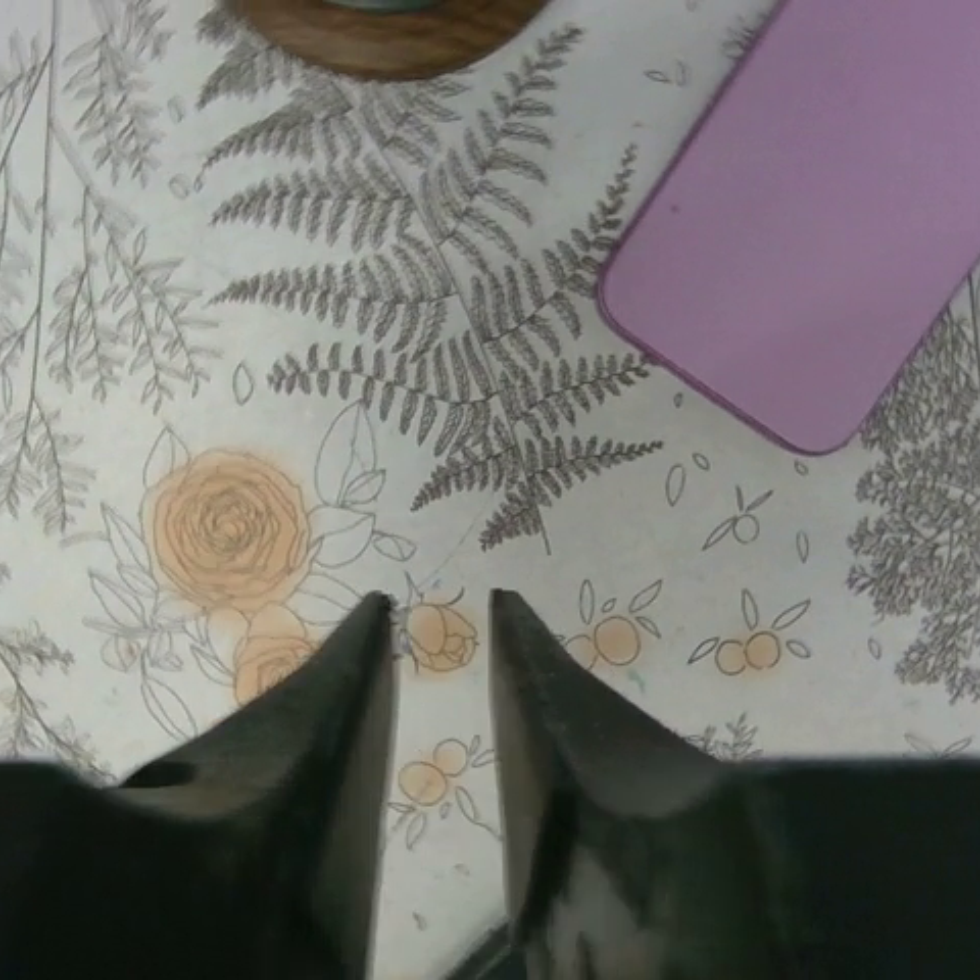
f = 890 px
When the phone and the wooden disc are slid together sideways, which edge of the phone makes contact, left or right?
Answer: left
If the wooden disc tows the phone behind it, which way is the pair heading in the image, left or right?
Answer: left
